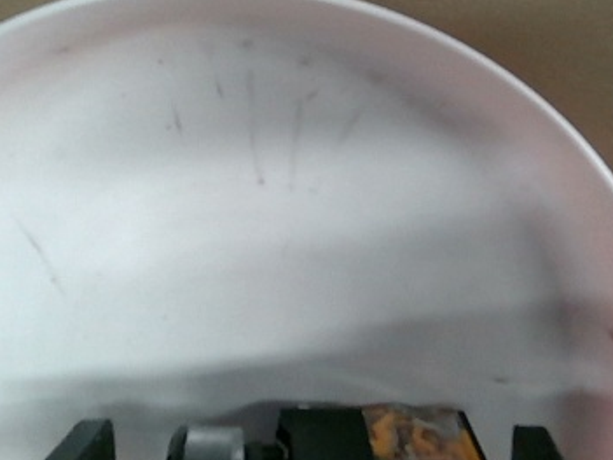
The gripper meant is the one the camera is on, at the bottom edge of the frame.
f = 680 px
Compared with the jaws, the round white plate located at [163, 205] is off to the left.
